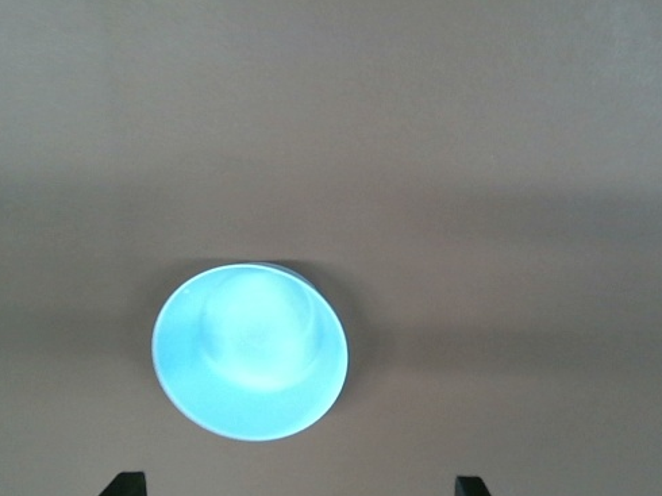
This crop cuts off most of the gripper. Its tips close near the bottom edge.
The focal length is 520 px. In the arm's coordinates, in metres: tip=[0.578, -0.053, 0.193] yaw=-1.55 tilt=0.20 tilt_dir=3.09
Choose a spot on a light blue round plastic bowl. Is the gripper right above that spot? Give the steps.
Light blue round plastic bowl: at (250, 350)
Going straight down, the gripper lands at: (324, 303)
Gap right in the picture ≈ -0.053 m
Gap up in the picture ≈ -0.043 m
Picture right, in the arm's axes = (cos(yaw), sin(yaw)) = (cos(-1.55), sin(-1.55)) = (0.021, -1.000)
Picture up, in the arm's axes = (-sin(yaw), cos(yaw)) = (1.000, 0.021)
Move = gap right × picture right + gap up × picture up = -0.053 × (0.021, -1.000) + (-0.043) × (1.000, 0.021) = (-0.044, 0.052) m
New position = tip + move = (0.578, -0.053) + (-0.044, 0.052) = (0.534, -0.001) m
Distance to move = √((-0.044)² + 0.052²) = 0.068 m
Lined up (within 0.02 m)? 0.068 ≥ 0.02, so no
